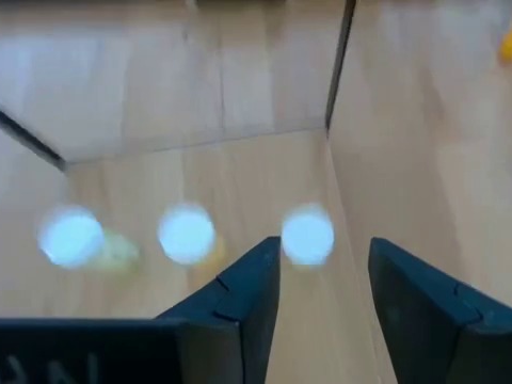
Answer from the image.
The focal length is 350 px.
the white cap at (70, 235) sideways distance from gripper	Left 126 millimetres
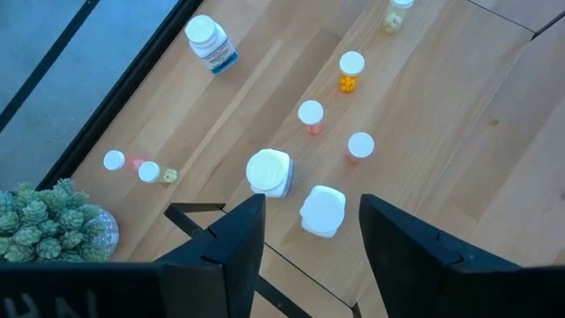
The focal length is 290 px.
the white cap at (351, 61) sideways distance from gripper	Right 62 millimetres
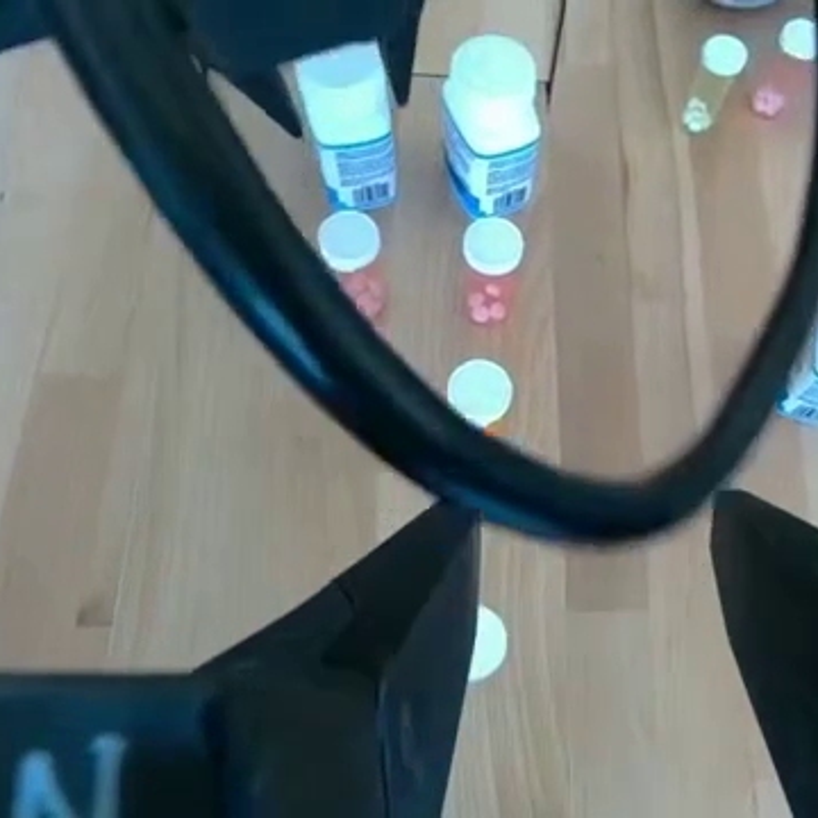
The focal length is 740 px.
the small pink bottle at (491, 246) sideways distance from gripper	Left 21 millimetres
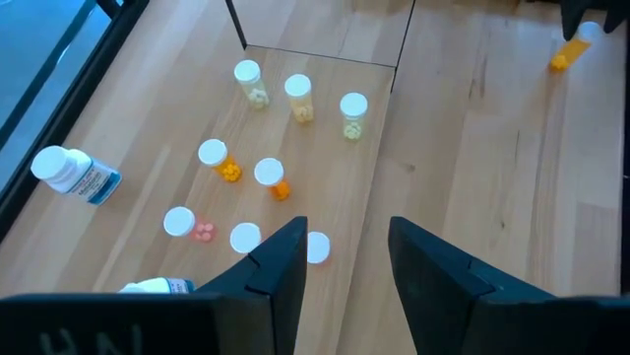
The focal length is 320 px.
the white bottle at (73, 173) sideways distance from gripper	Left 287 millimetres
